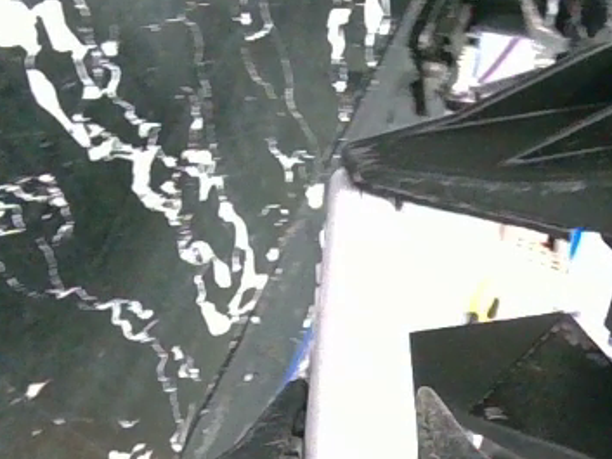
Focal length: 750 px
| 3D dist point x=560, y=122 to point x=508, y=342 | 2.6 inches |
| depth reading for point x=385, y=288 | 5.5 inches |
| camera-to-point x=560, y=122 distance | 7.0 inches |
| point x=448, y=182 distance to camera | 6.4 inches |
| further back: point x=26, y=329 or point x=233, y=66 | Point x=233, y=66 |
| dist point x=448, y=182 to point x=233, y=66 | 5.4 inches |
